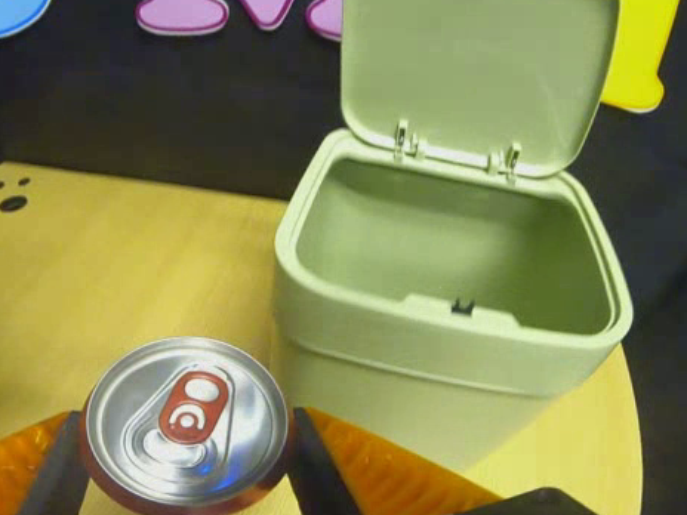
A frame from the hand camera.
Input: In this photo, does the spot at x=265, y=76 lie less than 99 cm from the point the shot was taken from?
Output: Yes
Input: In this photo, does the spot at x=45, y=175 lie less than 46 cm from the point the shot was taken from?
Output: No
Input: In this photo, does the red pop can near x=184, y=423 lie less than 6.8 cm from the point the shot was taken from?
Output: No
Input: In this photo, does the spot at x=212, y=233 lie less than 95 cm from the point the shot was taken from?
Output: Yes
